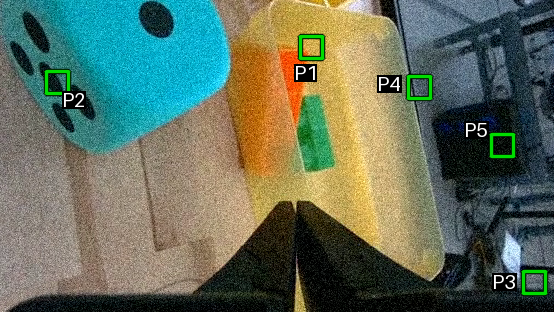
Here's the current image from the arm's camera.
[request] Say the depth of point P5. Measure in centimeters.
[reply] Around 218 cm
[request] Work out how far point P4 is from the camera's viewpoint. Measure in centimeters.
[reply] Around 245 cm
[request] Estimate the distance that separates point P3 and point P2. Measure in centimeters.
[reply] Around 379 cm
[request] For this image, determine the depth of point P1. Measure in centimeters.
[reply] Around 36 cm
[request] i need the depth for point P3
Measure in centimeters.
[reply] Around 300 cm
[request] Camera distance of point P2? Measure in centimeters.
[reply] Around 16 cm
